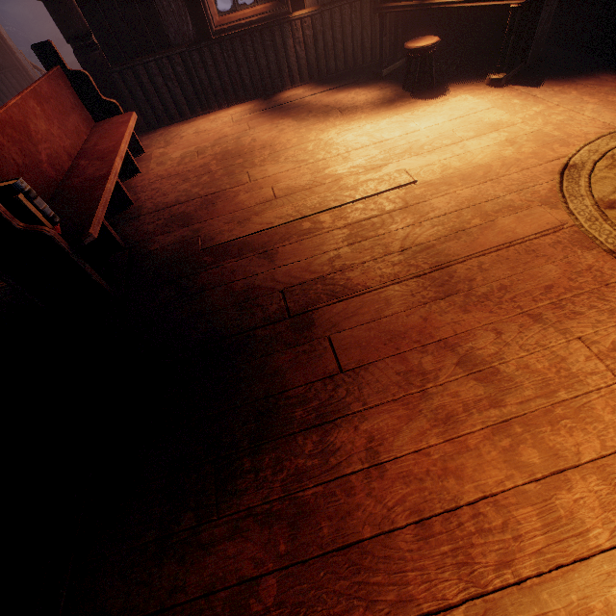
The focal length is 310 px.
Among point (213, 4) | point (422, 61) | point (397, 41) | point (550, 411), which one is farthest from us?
point (397, 41)

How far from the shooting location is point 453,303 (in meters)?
1.87

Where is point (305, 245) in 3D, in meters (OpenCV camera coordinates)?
(-0.02, -0.50, 2.46)

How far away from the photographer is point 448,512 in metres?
1.24

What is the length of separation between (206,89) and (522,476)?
594cm

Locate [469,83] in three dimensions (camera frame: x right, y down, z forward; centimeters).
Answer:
(204, -285, 391)

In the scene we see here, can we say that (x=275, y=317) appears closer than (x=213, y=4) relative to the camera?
Yes

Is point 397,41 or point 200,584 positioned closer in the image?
point 200,584

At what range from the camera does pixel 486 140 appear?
2.97 meters

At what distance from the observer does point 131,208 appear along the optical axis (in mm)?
3406

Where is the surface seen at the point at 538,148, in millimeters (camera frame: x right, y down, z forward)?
(2042, -1411, 2729)

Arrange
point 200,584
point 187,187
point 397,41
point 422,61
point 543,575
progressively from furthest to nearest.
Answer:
1. point 397,41
2. point 422,61
3. point 187,187
4. point 200,584
5. point 543,575

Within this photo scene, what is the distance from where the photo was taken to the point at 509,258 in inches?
79.0

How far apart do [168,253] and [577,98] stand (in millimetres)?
4359

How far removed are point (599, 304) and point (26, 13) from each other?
5154cm

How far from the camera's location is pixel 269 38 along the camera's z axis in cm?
455

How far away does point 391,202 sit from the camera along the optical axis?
2617 millimetres

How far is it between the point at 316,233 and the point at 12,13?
1989 inches

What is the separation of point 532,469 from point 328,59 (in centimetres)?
592

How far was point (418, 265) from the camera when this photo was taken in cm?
210

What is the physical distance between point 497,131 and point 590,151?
818mm

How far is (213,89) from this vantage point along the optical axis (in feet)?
15.8

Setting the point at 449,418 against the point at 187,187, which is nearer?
the point at 449,418
